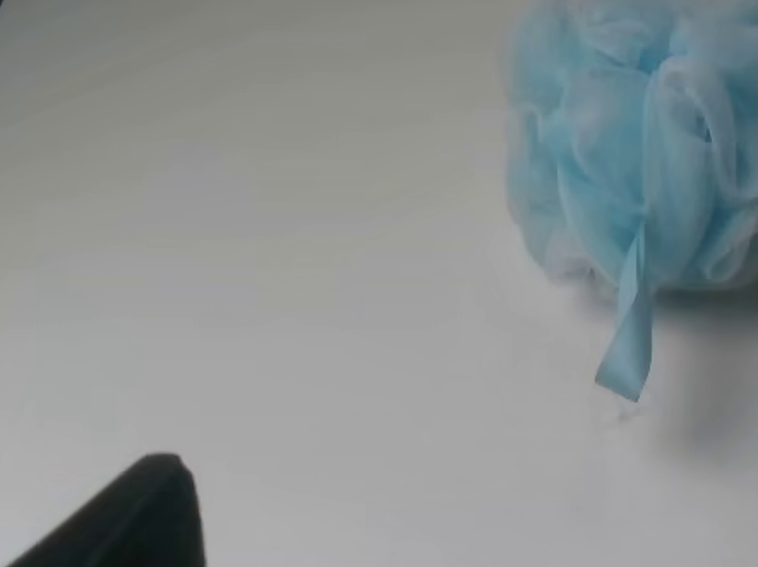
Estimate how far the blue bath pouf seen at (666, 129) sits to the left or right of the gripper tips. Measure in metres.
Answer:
Right: 0.065 m.
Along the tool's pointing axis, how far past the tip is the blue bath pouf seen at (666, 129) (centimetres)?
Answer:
26.2 cm.
